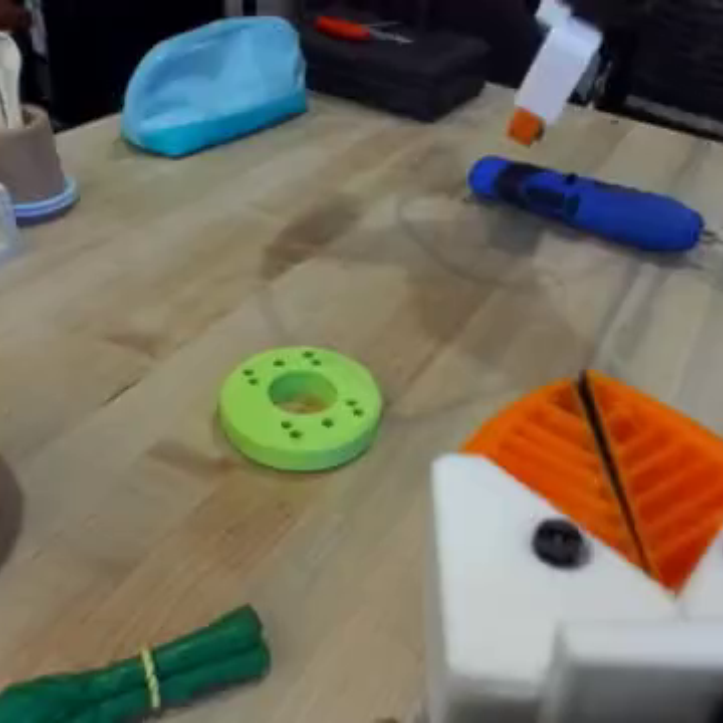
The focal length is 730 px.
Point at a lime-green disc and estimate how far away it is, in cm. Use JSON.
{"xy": [302, 402], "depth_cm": 42.0}
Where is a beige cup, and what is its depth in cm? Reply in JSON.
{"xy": [15, 153], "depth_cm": 52.5}
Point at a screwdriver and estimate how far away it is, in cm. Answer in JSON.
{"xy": [342, 29], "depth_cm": 82.8}
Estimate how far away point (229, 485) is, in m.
0.371
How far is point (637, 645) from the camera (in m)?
0.080
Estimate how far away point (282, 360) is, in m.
0.425
